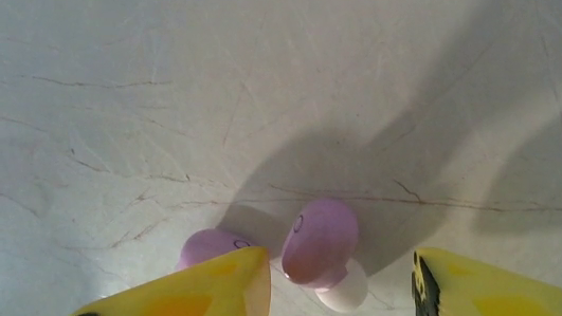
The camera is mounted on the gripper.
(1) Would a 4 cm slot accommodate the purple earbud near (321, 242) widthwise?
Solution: yes
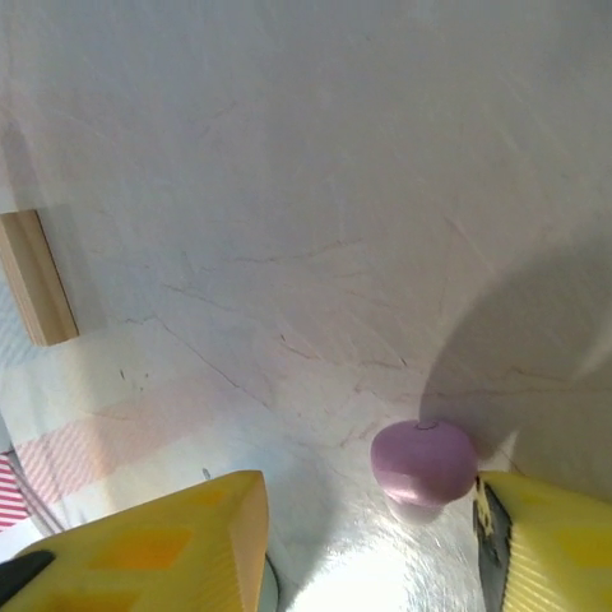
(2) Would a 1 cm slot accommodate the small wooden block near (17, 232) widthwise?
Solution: no
